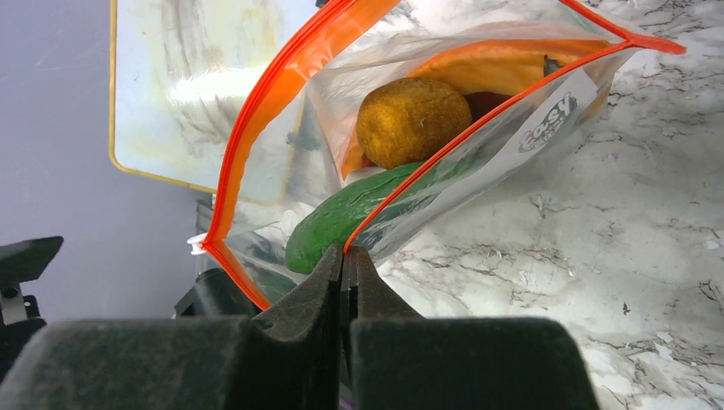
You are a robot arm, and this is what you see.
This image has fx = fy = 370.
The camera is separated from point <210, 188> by 46 cm.
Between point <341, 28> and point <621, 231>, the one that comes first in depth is point <341, 28>.
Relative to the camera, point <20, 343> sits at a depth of 20 cm.
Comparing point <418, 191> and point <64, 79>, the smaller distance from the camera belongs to point <418, 191>.
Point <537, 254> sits 29 cm from the camera.
